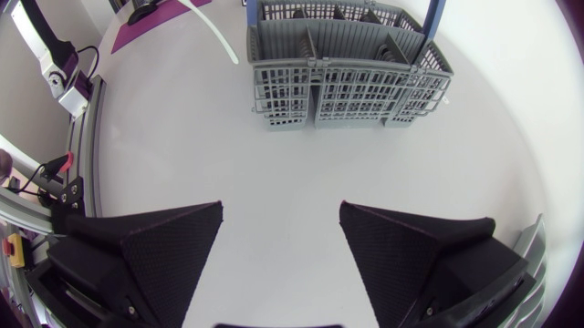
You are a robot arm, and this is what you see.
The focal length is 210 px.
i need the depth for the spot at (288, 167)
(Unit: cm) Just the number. 24.6
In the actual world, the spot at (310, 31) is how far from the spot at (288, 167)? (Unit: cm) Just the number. 16.0
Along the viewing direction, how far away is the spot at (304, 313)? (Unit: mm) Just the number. 174
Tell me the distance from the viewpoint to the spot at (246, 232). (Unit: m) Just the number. 0.215
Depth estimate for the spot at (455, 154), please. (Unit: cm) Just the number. 24.4
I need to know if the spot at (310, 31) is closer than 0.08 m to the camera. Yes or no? No
